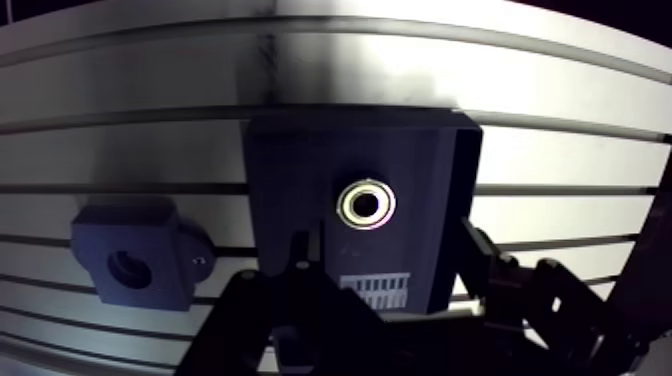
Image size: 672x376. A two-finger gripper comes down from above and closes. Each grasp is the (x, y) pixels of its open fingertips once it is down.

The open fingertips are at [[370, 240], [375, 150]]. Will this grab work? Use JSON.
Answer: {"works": true}

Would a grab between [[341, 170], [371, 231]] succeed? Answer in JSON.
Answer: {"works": true}

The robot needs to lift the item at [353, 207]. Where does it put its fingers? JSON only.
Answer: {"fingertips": [[321, 209], [408, 187]]}

